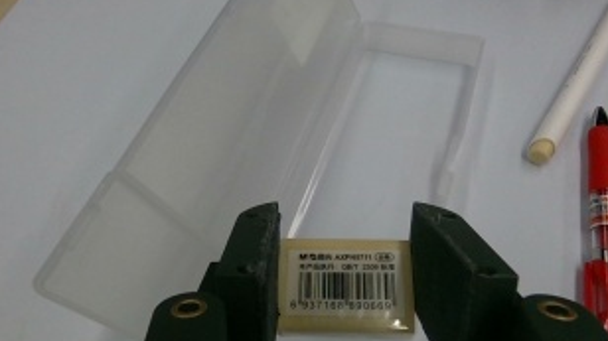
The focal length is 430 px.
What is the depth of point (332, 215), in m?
0.21
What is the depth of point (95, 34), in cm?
30.9
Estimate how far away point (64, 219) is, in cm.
23.2
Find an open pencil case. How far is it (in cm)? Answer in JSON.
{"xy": [285, 160], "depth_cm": 21.7}
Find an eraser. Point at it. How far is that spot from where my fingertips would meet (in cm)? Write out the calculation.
Where the fingertips would meet: at (344, 237), depth ≈ 11.4 cm
Eraser: at (348, 290), depth ≈ 8.8 cm
Ahead = object depth - fingertip depth = 8.8 - 11.4 = -2.6 cm
Right of the fingertips ≈ -0.1 cm
Down from the fingertips ≈ 0.9 cm
Straight-line distance = sqrt(ahead^2 + right^2 + down^2) = sqrt((-2.6)^2 + (-0.1)^2 + 0.9^2) = 2.8 cm
